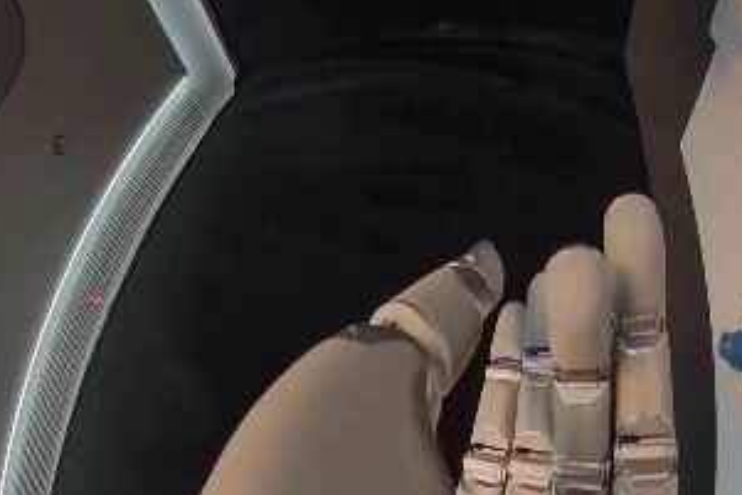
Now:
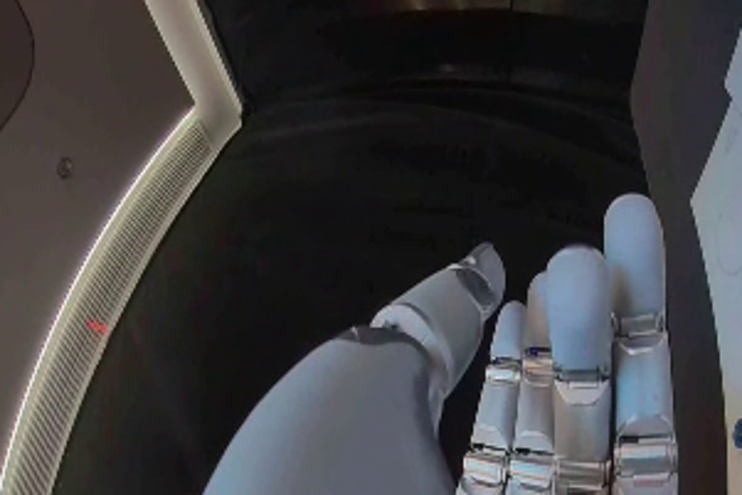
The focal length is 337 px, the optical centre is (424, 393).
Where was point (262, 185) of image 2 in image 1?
[259, 149]
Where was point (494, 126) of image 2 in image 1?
[490, 84]
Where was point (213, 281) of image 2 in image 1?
[212, 246]
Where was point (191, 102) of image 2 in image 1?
[183, 70]
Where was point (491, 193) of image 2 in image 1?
[488, 148]
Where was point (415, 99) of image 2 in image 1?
[411, 59]
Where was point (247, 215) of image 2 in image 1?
[245, 179]
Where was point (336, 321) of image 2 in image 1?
[336, 276]
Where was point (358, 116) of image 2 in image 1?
[354, 77]
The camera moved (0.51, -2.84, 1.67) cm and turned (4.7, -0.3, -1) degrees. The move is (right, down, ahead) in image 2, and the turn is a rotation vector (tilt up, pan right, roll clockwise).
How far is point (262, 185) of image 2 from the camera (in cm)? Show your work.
Same point in image 1: (259, 149)
Lens distortion: too large to triangulate
Depth by eye ≈ 101.0 cm
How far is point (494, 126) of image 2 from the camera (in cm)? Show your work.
Same point in image 1: (490, 84)
Lens distortion: too large to triangulate
Depth by eye ≈ 87.5 cm
